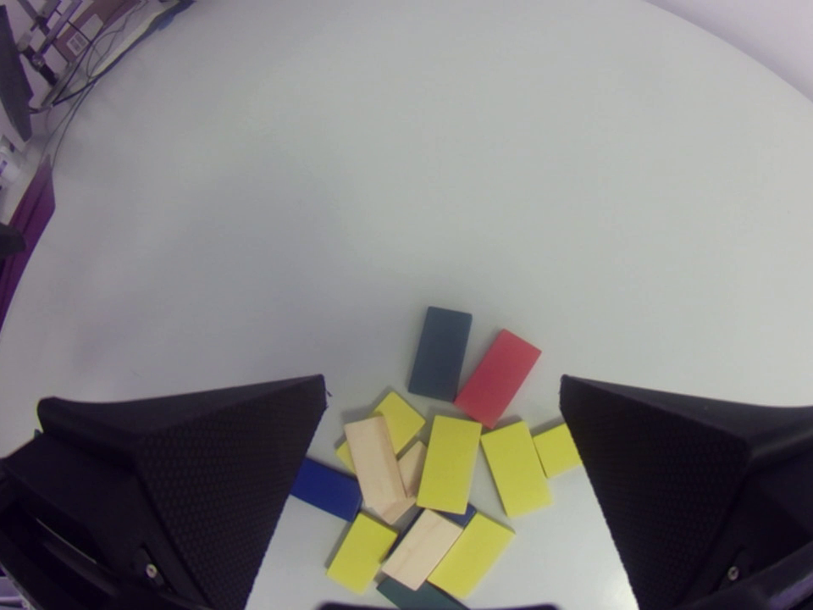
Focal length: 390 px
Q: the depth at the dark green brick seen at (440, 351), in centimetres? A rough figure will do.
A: Roughly 18 centimetres from the viewpoint.
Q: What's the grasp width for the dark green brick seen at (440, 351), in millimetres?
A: My estimate is 22 millimetres.
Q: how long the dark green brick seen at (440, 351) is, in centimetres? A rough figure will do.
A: 4 centimetres or so.
